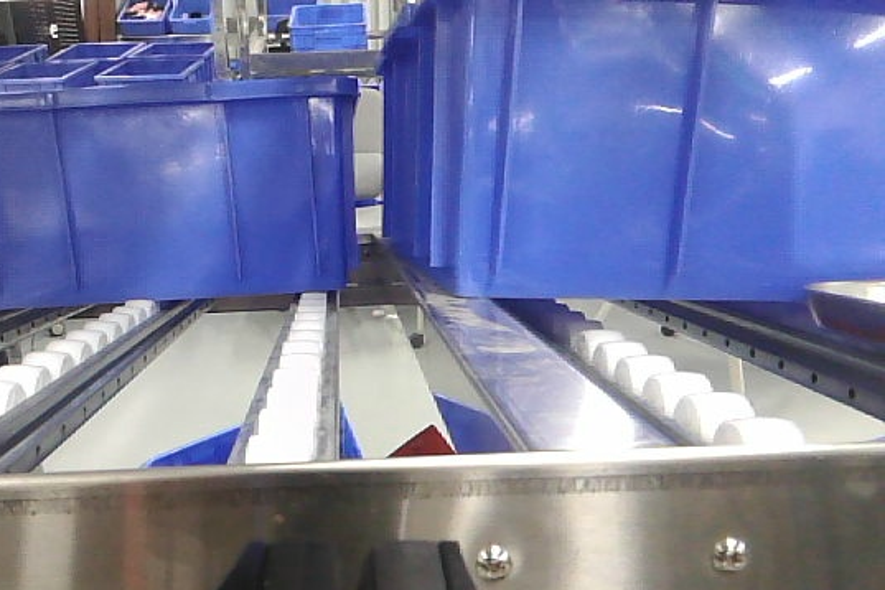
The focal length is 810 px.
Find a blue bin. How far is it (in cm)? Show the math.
Pixel: (144, 190)
Endpoints: (137, 87), (148, 297)
Apparent size = √((148 - 137)² + (297 - 87)²) = 210 px
True size ≈ 16.9 cm
Depth = focal length × true size / apparent size = 810 × 16.9 / 210 = 65.2 cm
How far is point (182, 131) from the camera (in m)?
0.649
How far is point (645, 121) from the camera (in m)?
0.449
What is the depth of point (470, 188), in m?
0.466
